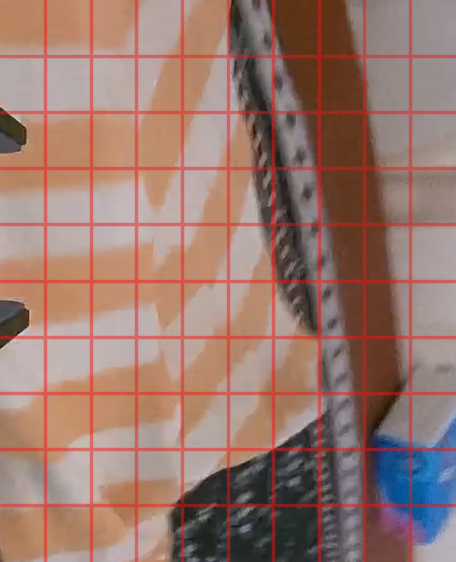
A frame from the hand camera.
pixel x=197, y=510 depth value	32.9 centimeters.
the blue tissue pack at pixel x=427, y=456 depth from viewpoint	42.9 centimeters.
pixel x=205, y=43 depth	26.9 centimeters.
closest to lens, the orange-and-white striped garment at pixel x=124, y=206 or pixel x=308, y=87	The orange-and-white striped garment at pixel x=124, y=206.
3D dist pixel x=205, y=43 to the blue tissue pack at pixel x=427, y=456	33.1 centimeters.
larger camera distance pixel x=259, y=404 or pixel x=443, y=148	Pixel x=443, y=148.
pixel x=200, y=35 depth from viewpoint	26.7 centimeters.
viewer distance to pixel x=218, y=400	29.9 centimeters.
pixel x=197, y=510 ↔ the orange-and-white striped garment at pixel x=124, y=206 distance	18.9 centimeters.
